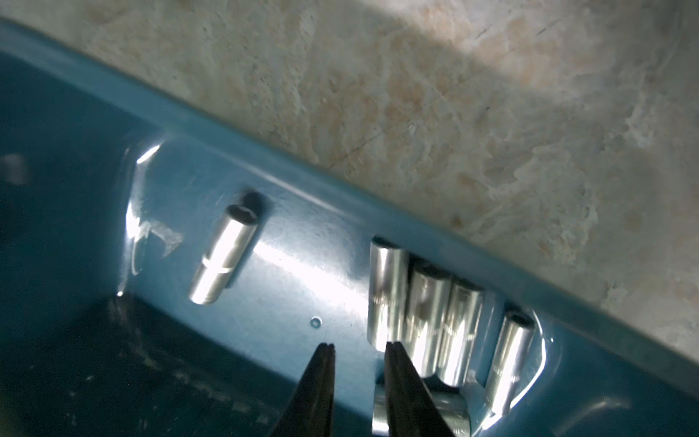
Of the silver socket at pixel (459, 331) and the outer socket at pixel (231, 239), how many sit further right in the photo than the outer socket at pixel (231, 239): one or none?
one

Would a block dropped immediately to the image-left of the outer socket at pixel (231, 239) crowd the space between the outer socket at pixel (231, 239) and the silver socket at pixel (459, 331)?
no

